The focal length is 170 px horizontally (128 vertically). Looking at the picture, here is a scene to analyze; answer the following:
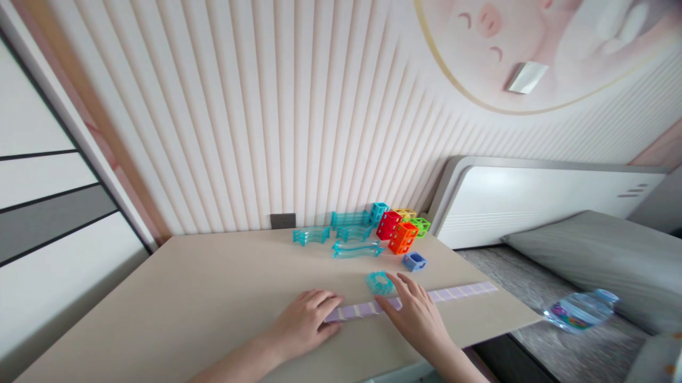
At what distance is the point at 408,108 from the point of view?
1.583 ft

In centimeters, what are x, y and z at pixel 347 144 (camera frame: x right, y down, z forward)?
(3.5, -17.1, 50.8)

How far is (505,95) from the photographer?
521mm

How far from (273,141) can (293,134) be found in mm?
64

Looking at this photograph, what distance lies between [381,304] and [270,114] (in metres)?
0.633

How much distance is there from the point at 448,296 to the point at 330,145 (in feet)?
1.990

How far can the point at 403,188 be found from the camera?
2.192 feet

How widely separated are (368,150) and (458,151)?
0.358m

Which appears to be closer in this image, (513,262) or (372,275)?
(372,275)

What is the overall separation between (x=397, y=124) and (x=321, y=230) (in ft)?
1.662

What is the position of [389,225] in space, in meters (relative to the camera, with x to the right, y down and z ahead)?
(0.184, 0.178, 0.571)

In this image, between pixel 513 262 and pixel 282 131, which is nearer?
pixel 282 131

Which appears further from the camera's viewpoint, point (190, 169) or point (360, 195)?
point (360, 195)

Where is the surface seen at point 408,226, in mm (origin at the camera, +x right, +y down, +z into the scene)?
(227, 166, 517)

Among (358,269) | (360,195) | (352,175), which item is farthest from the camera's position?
(360,195)

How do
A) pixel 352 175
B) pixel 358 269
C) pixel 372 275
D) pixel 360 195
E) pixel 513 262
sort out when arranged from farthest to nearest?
pixel 513 262, pixel 360 195, pixel 352 175, pixel 358 269, pixel 372 275

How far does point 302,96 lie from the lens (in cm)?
41.0

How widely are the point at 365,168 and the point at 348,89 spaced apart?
296 mm

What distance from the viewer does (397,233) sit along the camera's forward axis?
0.541 metres

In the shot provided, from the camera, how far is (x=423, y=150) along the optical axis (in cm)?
57.9

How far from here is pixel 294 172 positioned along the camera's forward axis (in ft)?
1.730

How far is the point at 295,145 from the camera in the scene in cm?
47.9

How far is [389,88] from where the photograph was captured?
440 mm
